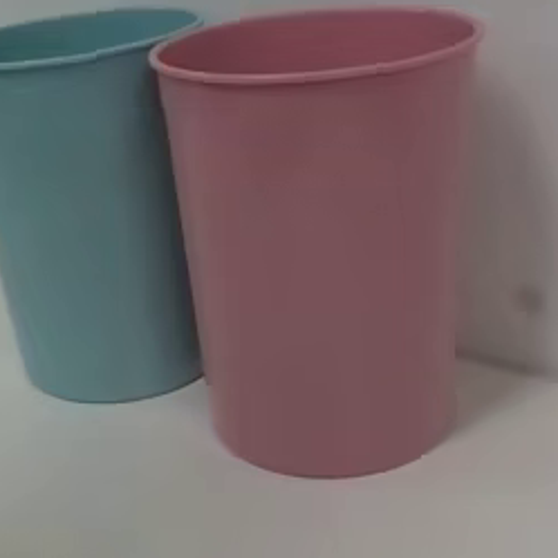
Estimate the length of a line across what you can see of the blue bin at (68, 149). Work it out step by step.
Real span ≈ 26.0 cm
Edge pixels: (70, 17), (72, 400)
Span in pixels = √((72 − 70)² + (400 − 17)²) = 383 px
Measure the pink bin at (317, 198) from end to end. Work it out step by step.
Real span ≈ 26.5 cm
Edge pixels: (313, 11), (346, 473)
Span in pixels = √((346 − 313)² + (473 − 11)²) = 463 px
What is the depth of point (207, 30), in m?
0.487
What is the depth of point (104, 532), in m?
0.475
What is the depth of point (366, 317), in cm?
44.0
